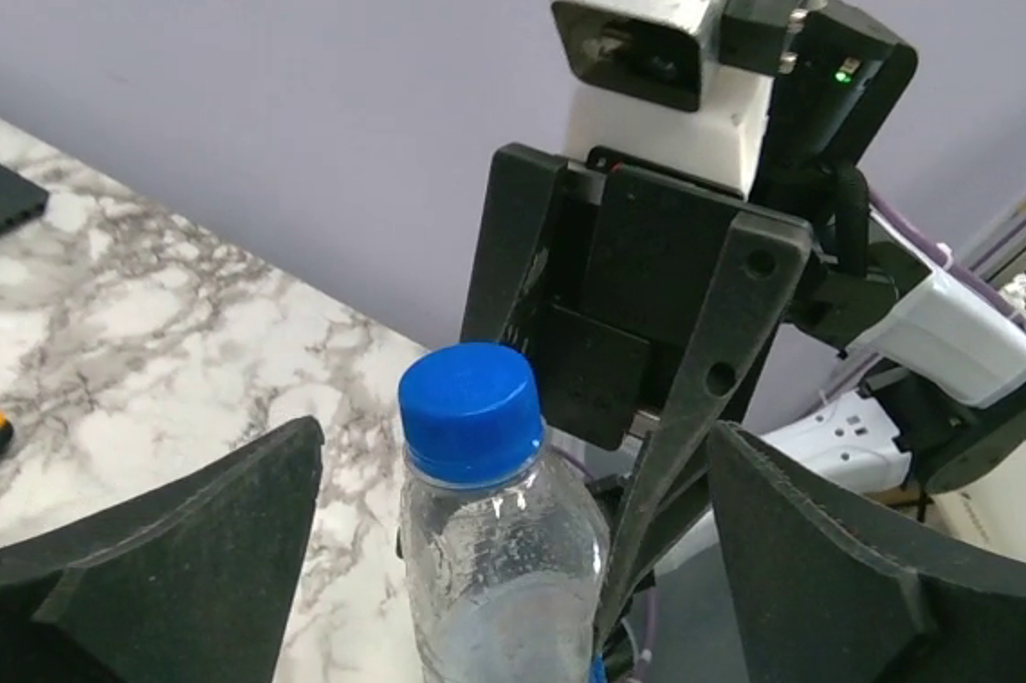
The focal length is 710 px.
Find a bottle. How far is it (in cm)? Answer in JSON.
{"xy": [505, 536], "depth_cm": 15.1}
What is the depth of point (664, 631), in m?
0.649
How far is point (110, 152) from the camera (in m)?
0.692
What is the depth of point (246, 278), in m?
0.673
